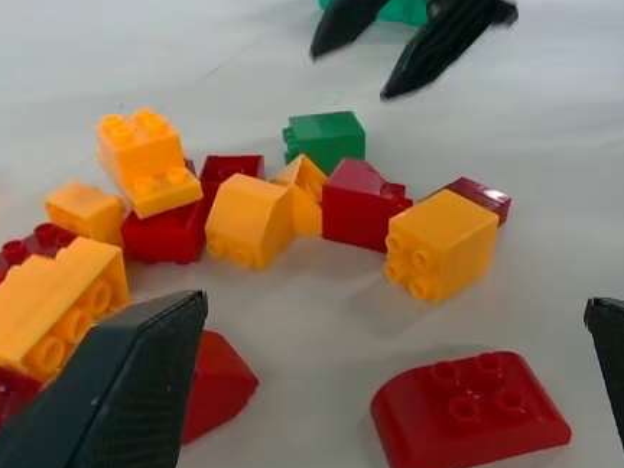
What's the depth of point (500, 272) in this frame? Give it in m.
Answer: Looks like 0.256 meters.
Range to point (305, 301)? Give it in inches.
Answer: The camera is 9.7 inches from point (305, 301).
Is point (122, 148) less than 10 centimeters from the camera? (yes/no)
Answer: no
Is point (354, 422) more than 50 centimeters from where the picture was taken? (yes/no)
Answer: no
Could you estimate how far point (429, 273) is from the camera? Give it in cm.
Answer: The camera is 23.2 centimeters from point (429, 273).
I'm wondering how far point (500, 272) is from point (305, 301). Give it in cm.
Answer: Roughly 9.1 centimeters.
